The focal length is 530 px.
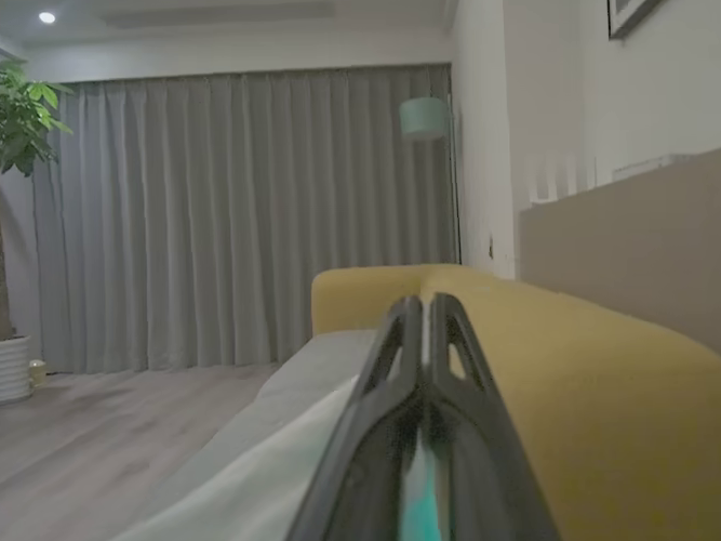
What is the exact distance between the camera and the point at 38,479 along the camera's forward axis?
2078mm

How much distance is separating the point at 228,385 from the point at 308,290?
36.21 inches

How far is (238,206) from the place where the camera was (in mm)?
3959

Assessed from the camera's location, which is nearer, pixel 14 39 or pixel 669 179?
pixel 669 179

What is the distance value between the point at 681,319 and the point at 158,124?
3.957m

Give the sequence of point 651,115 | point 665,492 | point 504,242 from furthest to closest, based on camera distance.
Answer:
1. point 504,242
2. point 651,115
3. point 665,492

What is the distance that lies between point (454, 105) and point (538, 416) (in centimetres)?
339.5

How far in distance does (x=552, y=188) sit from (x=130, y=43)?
11.260 ft

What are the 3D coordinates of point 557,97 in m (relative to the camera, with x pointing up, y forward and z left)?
(0.610, 1.812, -0.693)

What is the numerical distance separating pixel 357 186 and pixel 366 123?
18.03 inches

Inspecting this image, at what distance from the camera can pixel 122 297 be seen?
13.283 ft

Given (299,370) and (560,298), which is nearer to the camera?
(560,298)

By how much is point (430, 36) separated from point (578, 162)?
92.80 inches

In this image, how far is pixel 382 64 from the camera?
3802 mm

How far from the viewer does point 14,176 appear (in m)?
3.851

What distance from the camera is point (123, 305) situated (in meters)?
4.049

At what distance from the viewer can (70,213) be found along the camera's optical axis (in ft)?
13.327

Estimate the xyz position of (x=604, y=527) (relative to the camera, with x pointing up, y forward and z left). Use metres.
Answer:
(-0.252, 0.494, -0.238)

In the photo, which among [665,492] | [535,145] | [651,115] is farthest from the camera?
[535,145]

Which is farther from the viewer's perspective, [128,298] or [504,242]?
[128,298]

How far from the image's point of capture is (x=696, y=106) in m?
1.114

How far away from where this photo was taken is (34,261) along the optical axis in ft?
13.052

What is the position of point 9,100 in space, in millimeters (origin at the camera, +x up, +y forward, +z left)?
(983, 3258, 2017)
